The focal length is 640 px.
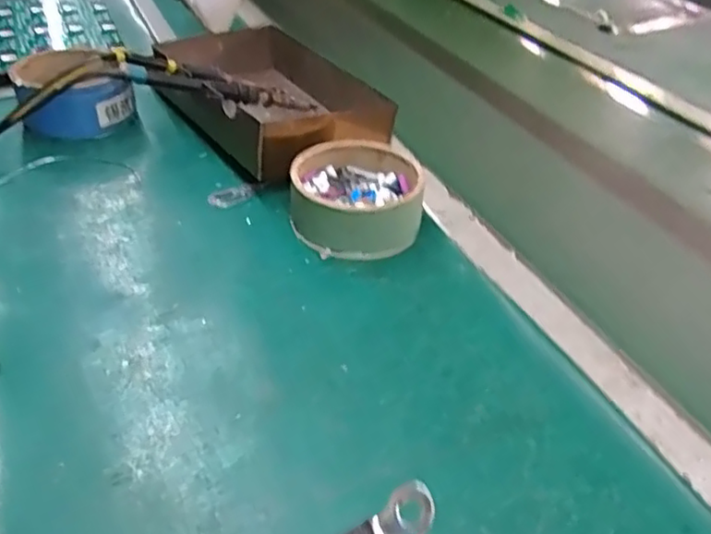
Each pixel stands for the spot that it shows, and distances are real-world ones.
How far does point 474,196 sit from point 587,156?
35.7cm

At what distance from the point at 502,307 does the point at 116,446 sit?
0.303 metres

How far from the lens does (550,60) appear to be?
43.77 inches

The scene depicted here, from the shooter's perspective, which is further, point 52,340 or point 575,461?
point 52,340

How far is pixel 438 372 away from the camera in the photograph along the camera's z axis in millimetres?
465

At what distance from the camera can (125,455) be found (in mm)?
391

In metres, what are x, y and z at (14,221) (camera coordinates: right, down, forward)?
(-0.314, -0.042, 0.589)

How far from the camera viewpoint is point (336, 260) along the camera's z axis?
0.570m

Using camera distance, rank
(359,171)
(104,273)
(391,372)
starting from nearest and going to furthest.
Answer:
(391,372)
(104,273)
(359,171)

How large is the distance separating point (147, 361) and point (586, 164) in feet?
1.924

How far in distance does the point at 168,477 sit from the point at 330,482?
9.7cm

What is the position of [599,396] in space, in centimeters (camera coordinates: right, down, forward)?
(17.4, 9.3, 45.6)

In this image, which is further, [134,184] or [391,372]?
[134,184]

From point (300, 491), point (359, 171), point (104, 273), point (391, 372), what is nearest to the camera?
point (300, 491)

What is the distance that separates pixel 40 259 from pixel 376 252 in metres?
0.292

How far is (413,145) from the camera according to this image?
125.0 centimetres

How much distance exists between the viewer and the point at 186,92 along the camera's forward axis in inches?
27.81

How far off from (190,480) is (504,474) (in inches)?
7.61

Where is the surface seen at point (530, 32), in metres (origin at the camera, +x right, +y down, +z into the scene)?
(0.335, -0.448, 1.223)

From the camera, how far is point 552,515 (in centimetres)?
37.9

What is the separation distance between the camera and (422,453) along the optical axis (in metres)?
0.410

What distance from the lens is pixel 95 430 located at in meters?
0.402

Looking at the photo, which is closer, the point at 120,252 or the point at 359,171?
the point at 120,252
